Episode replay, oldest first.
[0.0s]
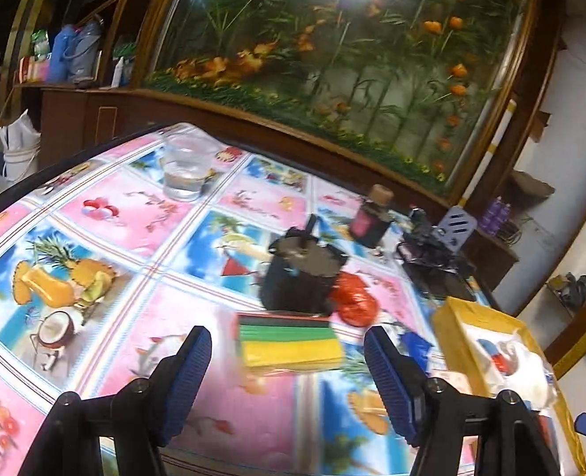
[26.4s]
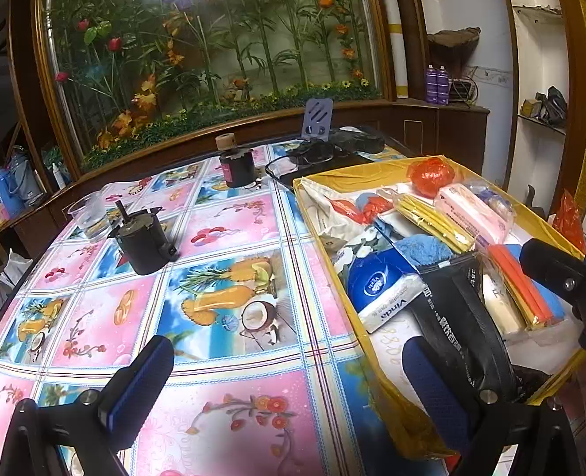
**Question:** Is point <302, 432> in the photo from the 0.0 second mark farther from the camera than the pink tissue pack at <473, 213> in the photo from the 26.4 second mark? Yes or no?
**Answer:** No

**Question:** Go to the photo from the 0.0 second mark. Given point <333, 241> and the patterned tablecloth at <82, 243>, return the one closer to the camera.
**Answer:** The patterned tablecloth at <82, 243>

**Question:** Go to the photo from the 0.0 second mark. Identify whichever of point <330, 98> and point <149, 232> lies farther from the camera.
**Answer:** Point <330, 98>

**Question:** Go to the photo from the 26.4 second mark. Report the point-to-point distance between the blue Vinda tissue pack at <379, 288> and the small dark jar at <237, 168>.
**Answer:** Roughly 34.5 centimeters

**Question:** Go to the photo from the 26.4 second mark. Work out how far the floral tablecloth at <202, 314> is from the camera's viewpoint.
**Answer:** Roughly 23.0 centimeters

